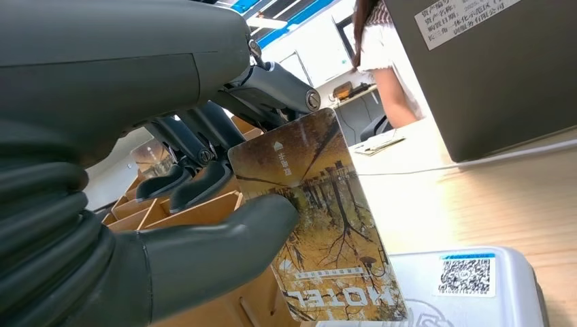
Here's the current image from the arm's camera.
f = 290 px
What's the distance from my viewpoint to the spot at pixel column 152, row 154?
Its depth is about 0.298 m.

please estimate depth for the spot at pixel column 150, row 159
0.298 m, roughly.

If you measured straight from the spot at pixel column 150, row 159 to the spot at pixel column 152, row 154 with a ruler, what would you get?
My estimate is 0.005 m.

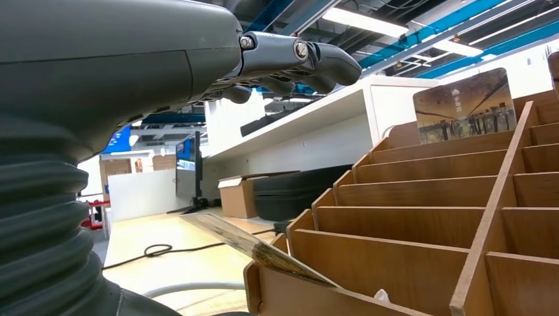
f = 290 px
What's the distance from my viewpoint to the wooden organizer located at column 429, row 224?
Its depth is about 0.139 m.

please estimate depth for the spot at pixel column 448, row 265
0.133 m, roughly.

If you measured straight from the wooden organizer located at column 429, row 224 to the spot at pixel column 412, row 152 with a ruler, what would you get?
My estimate is 0.077 m.

